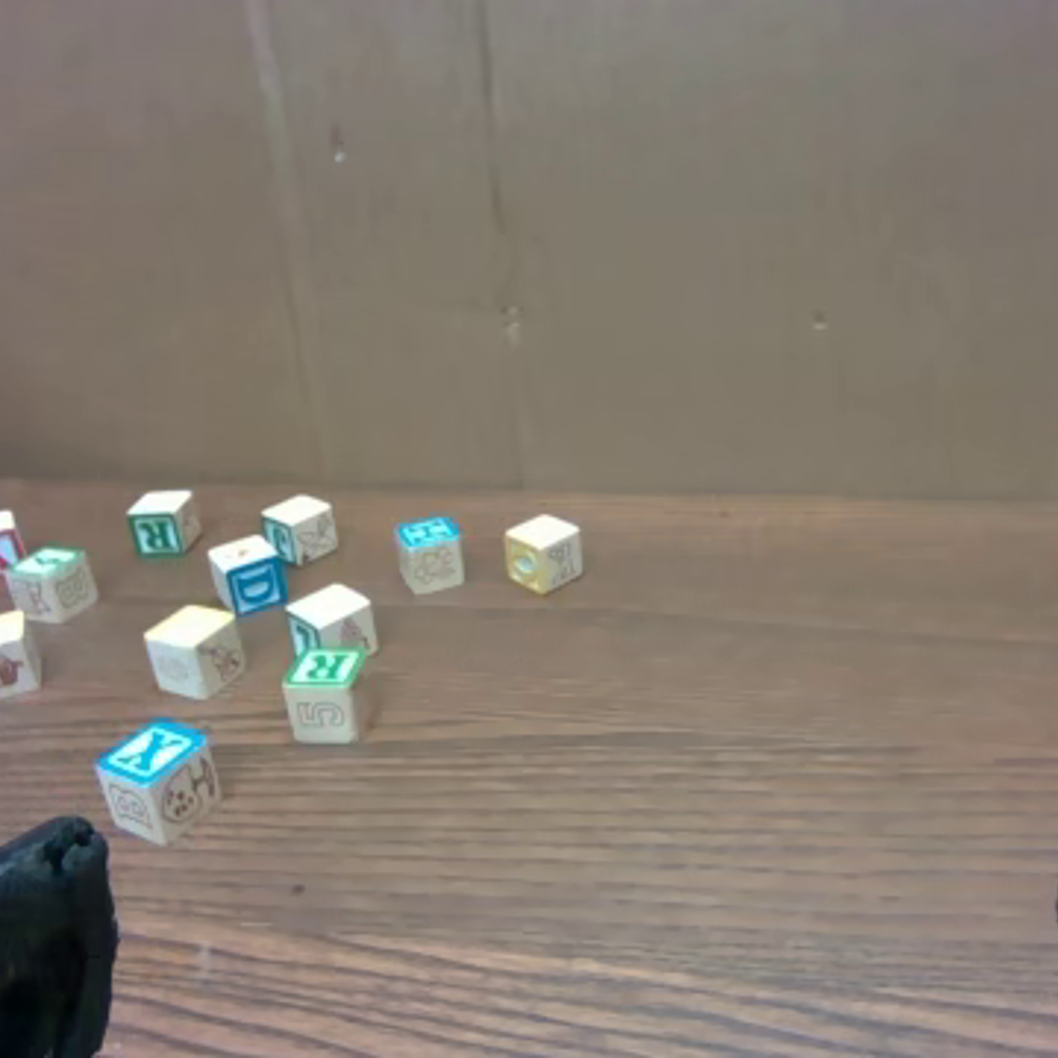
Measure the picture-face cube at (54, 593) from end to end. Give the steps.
Actual span ≈ 4.0 cm
Edges: (40, 551), (64, 621)
Span in the image = sqrt((64 - 40)^2 + (621 - 551)^2) = 74 px
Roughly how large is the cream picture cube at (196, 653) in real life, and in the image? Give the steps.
Actual span ≈ 4.5 cm
Edges: (181, 608), (210, 694)
Span in the image = sqrt((210 - 181)^2 + (694 - 608)^2) = 91 px
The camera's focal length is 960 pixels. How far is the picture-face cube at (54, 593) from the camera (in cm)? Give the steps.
Depth = focal length * actual span / span in the image = 960 * 4.0 / 74 = 51.9 cm
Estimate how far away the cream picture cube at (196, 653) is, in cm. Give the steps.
Depth = focal length * actual span / span in the image = 960 * 4.5 / 91 = 47.5 cm
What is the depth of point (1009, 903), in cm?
32.1
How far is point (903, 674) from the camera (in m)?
0.443
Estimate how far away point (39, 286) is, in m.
0.659
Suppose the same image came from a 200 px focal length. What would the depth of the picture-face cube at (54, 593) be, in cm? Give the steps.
Depth = focal length * actual span / span in the image = 200 * 4.0 / 74 = 10.8 cm
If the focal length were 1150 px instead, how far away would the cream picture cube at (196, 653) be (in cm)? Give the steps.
Depth = focal length * actual span / span in the image = 1150 * 4.5 / 91 = 56.9 cm
